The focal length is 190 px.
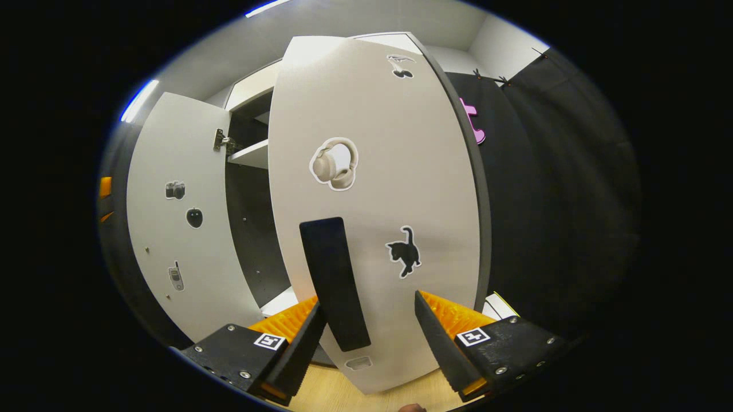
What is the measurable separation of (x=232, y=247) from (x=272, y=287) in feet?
0.648

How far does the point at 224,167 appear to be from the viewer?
12.73 inches

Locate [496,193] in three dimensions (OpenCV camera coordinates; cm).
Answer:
(51.4, -7.6, 59.5)

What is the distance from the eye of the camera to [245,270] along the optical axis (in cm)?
35.4

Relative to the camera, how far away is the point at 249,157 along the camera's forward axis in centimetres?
35.5

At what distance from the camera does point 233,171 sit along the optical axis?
14.11 inches

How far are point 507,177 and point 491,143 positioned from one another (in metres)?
0.174

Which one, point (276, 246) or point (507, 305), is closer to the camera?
point (507, 305)

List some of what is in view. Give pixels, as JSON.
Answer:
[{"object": "black handle", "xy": [333, 284]}]

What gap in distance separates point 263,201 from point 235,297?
31.5cm

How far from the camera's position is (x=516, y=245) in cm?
57.8

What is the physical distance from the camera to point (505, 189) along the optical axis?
588 mm

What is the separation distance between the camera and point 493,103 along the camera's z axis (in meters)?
0.581

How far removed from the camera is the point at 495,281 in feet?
1.950

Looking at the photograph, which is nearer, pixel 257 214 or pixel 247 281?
pixel 247 281

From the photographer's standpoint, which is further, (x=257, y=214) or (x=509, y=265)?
(x=509, y=265)

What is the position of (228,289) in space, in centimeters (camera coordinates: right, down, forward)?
(-30.0, 19.2, 27.1)

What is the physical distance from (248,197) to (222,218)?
0.397 ft
